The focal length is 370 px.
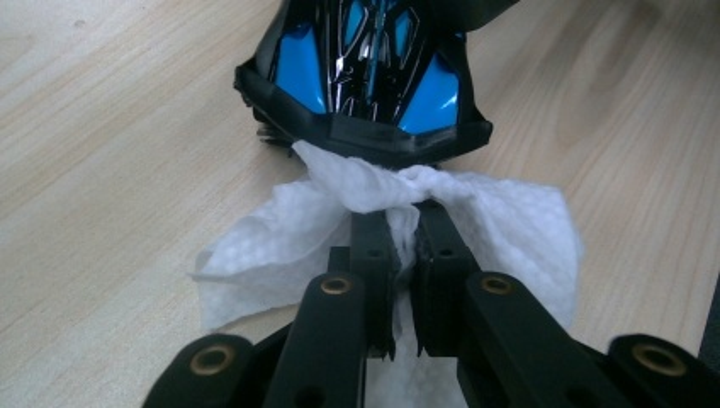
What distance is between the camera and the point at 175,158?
11.6 centimetres

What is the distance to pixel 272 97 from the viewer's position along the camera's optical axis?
3.61 inches

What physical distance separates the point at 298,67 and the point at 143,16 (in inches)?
2.97

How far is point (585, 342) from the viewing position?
11.8 centimetres

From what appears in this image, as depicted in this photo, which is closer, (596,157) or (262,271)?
(262,271)

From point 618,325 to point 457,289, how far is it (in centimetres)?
8.6

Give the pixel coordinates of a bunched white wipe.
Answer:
(374, 192)

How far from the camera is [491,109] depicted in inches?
5.79

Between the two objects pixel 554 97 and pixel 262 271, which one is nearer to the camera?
pixel 262 271

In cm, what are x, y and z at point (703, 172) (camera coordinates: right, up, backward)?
(14.6, 1.3, -15.5)

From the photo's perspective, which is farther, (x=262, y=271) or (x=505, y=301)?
(x=262, y=271)

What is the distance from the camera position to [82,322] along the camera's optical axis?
0.312ft

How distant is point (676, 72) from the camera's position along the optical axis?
177 mm

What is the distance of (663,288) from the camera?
131 mm

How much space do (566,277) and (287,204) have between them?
0.071 metres

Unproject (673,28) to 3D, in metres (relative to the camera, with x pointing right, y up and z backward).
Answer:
(0.162, 0.091, -0.190)

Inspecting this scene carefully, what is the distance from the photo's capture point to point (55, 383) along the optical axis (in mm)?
90

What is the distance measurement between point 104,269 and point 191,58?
7.7 centimetres
